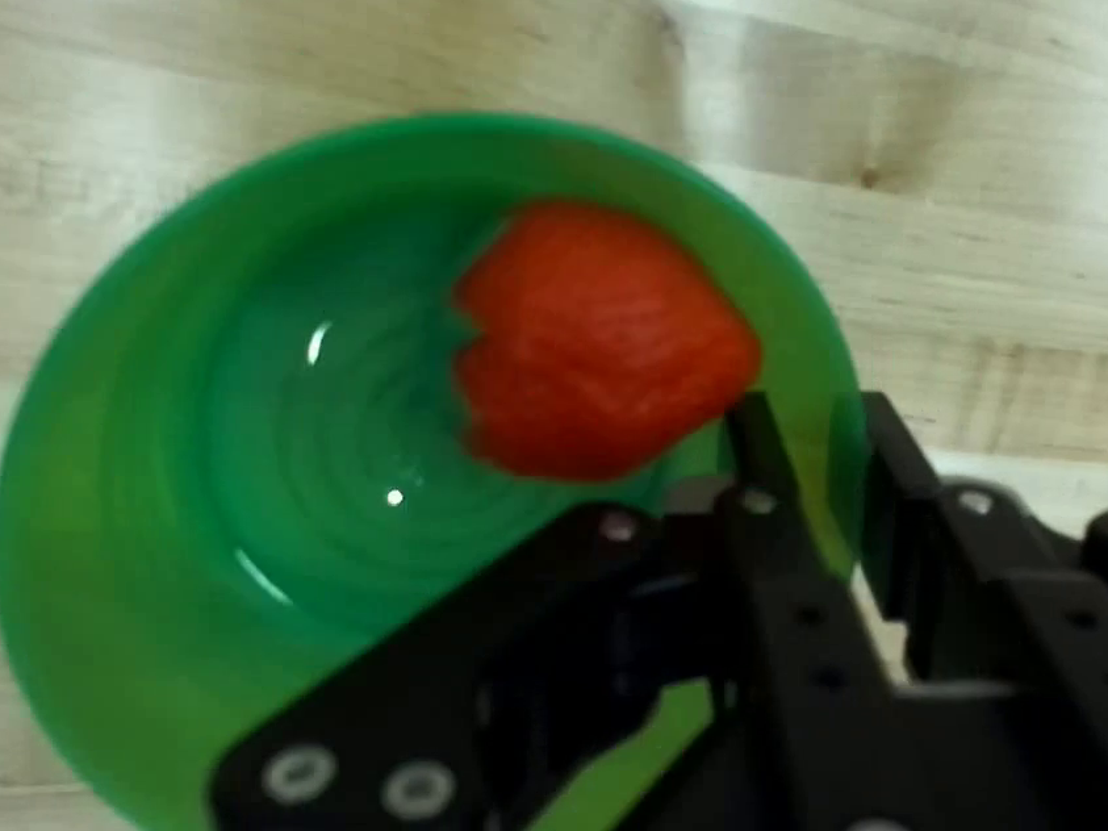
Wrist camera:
In reality, the red strawberry is 0.044 m wide.
Measured in 3D, the distance from the red strawberry seen at (x=600, y=341) to the green bowl seen at (x=115, y=571) is 0.081 m.
The depth of the green bowl is 0.145 m.
